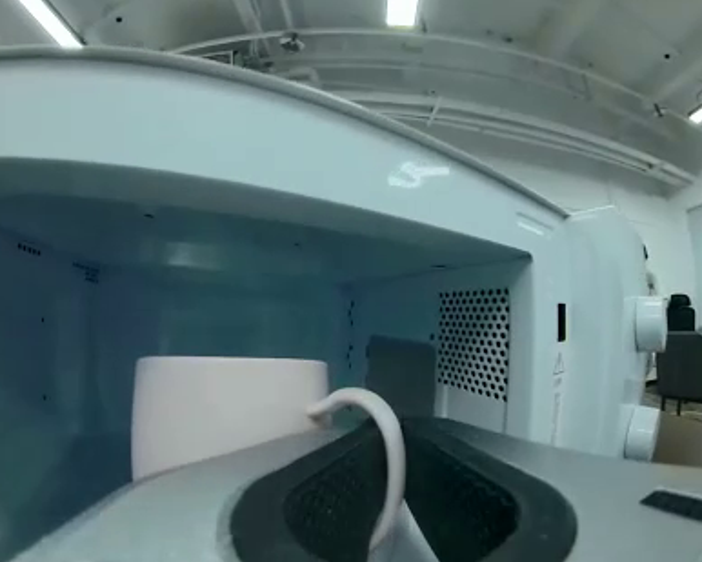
Would you say pixel 508,79 lies more than 1.2 m from where the camera is?
yes
What depth would a depth sensor at the camera report for pixel 593,200? A rough figure will do.
2.5 m
whats closer to the camera pixel 390,337 or pixel 553,150
pixel 390,337
Give me the depth of pixel 466,51. A rough figure will do.
2.0 m
